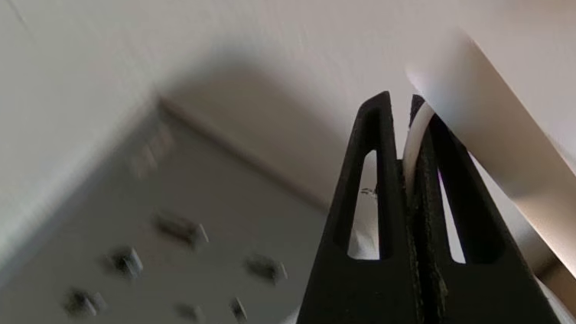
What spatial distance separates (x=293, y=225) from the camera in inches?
7.14

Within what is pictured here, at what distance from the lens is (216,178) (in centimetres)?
16.5

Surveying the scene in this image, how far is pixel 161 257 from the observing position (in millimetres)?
175

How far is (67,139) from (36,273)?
0.05m

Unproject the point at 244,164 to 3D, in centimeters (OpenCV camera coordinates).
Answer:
(-1.4, 0.1, 16.6)

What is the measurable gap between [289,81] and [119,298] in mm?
94

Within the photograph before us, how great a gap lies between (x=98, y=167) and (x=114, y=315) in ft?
0.19

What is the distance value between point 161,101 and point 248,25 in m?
0.03

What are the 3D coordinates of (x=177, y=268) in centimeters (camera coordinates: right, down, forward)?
(-3.7, 3.6, 17.9)

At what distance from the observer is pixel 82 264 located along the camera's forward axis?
0.17 meters

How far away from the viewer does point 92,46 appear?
0.466ft

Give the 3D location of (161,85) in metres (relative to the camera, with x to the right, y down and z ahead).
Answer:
(-0.036, -0.023, 0.151)

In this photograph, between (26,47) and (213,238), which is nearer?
(26,47)

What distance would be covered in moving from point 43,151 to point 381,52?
0.11 m

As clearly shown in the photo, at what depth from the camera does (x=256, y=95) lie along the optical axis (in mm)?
158

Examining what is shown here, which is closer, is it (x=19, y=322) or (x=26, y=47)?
(x=26, y=47)

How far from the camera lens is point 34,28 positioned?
0.448 feet

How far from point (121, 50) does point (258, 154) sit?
0.05 m

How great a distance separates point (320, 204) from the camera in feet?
0.59

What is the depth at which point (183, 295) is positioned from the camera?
0.611 feet

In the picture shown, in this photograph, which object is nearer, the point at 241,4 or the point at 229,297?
the point at 241,4
